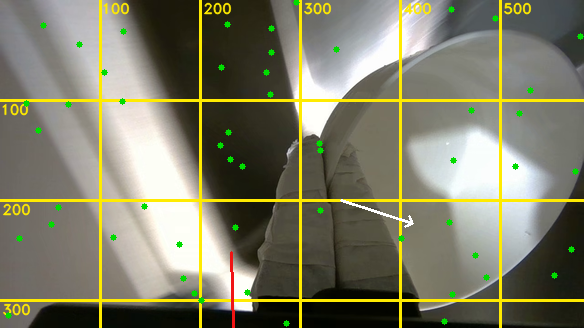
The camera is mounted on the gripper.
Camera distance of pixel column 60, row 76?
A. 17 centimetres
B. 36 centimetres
B
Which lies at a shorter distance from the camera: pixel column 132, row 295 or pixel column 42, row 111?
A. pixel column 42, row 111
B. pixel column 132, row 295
A
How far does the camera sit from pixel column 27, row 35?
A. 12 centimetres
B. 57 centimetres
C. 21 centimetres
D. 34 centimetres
D
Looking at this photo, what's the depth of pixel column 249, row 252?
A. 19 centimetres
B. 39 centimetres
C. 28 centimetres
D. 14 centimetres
B
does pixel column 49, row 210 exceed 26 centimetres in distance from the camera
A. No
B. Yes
B
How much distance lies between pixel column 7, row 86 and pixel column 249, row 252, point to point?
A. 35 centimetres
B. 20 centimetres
A
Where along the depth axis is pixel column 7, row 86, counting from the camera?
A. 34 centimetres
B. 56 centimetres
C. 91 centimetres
A
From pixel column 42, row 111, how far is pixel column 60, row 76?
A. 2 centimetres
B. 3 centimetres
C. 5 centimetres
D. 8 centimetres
C
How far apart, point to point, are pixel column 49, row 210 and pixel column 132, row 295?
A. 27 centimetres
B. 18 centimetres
B
